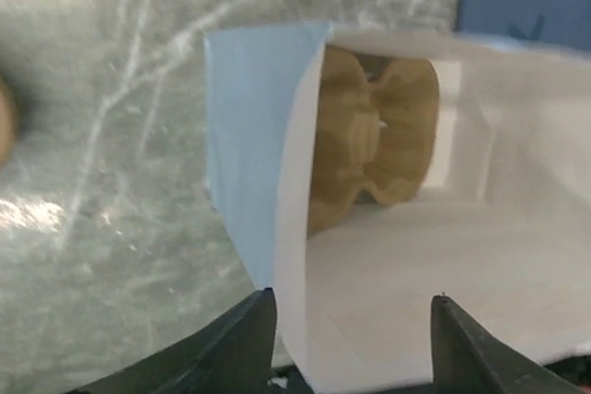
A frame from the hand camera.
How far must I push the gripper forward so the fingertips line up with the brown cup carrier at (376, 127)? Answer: That'd be 7.6 in.
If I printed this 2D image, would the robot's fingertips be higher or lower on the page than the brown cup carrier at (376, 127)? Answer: The robot's fingertips are lower in the 2D image.
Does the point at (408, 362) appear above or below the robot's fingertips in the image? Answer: In the image, the point at (408, 362) is below the robot's fingertips.
